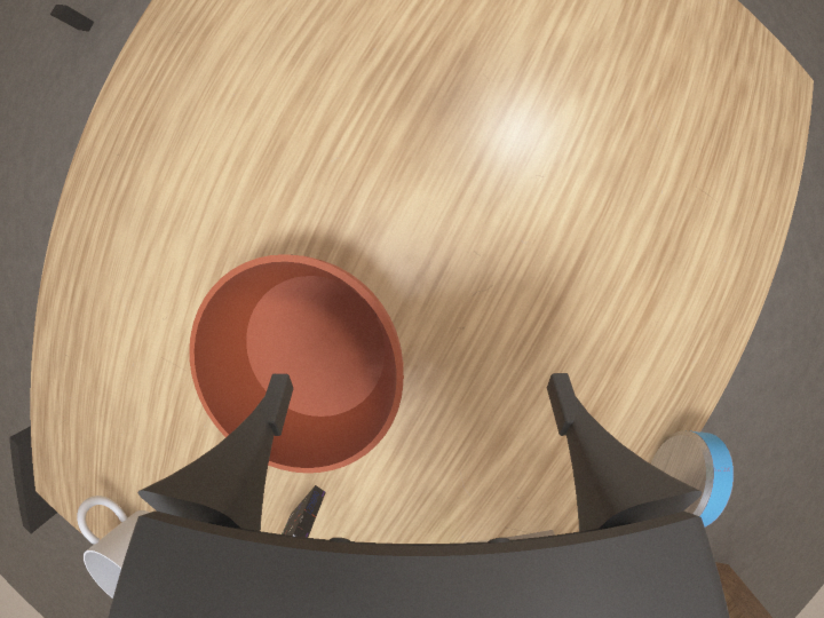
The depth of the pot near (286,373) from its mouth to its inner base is 56 mm.
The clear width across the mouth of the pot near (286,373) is 131 mm.
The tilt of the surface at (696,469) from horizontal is 90°.
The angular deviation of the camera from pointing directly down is 9°.
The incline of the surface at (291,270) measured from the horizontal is 73°.
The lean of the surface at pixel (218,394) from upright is 7°.
